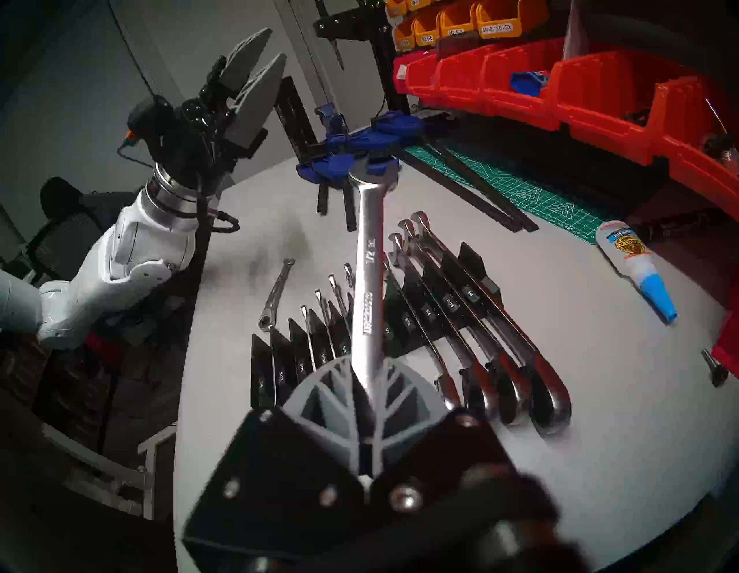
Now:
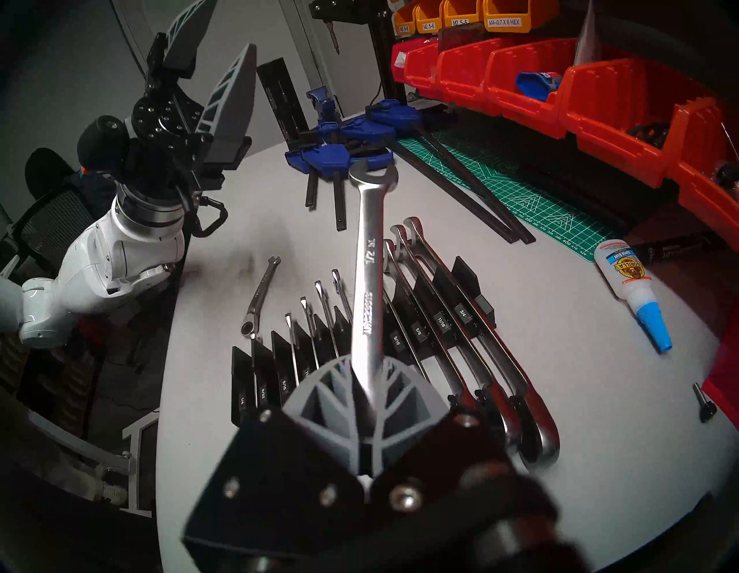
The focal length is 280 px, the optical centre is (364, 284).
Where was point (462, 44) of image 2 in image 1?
[458, 52]
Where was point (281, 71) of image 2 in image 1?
[289, 89]
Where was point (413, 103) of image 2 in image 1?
[416, 114]
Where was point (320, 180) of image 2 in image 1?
[330, 188]
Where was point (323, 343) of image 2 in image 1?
[339, 329]
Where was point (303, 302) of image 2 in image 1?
[317, 294]
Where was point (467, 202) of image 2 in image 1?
[471, 198]
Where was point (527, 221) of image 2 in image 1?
[530, 211]
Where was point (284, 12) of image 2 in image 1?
[289, 34]
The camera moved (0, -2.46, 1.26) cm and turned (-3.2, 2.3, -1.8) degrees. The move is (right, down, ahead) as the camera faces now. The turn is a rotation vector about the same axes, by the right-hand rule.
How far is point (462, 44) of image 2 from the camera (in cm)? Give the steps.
Match in image 1: (458, 52)
Lens distortion: too large to triangulate
Depth ~ 33.7 cm
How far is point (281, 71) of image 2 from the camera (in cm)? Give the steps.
Match in image 1: (289, 89)
Lens distortion: too large to triangulate
Depth ~ 53.6 cm
